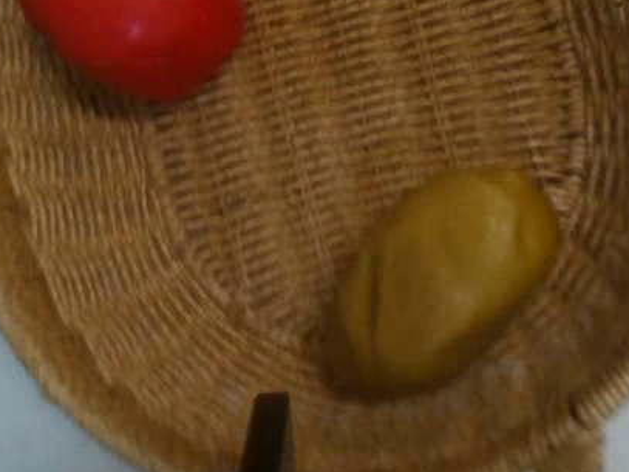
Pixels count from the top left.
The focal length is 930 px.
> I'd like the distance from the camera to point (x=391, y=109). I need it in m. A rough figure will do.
0.35 m
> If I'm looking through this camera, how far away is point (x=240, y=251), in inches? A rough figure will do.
14 in
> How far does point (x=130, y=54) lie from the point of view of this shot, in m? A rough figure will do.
0.33 m
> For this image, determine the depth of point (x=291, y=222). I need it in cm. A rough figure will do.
36 cm
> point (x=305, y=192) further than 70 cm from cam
no
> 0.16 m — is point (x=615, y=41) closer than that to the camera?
no
